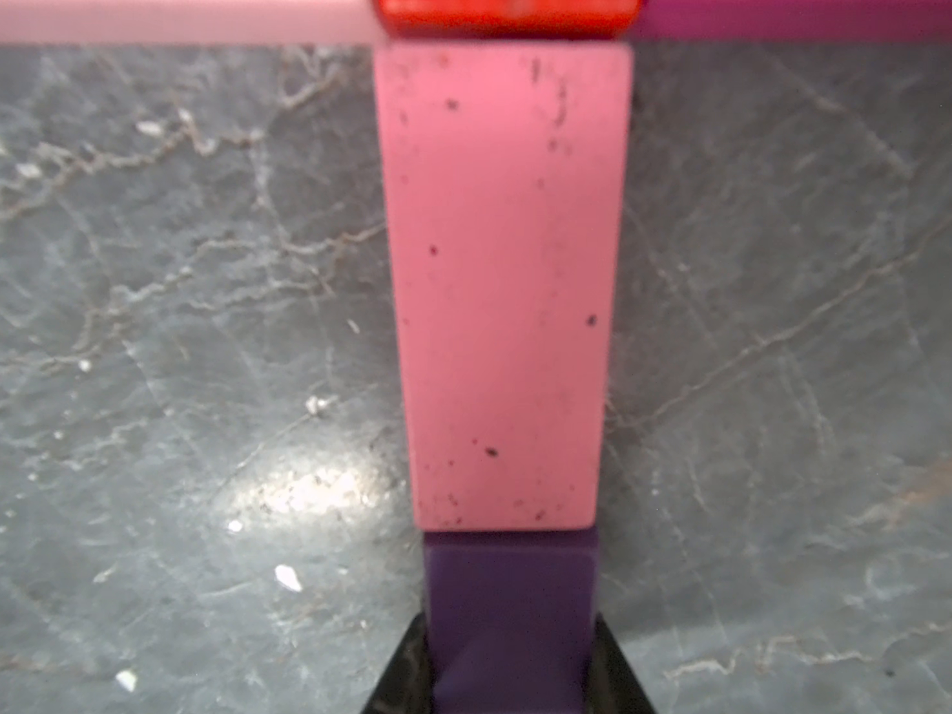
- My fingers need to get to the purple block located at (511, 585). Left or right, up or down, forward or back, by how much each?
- Left by 0.1 cm; up by 2.9 cm; back by 1.2 cm
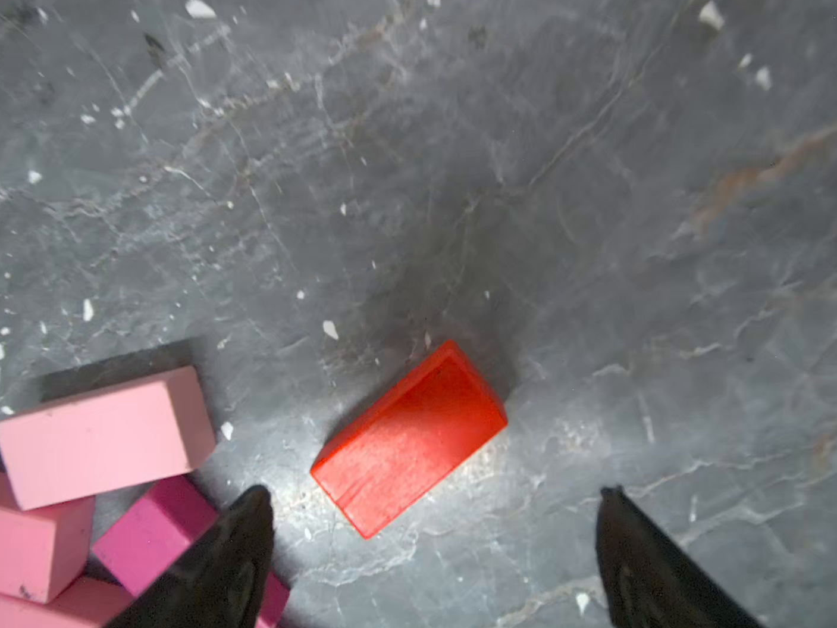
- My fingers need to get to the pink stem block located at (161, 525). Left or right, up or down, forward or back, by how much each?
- Left by 9.1 cm; down by 3.8 cm; forward by 2.0 cm
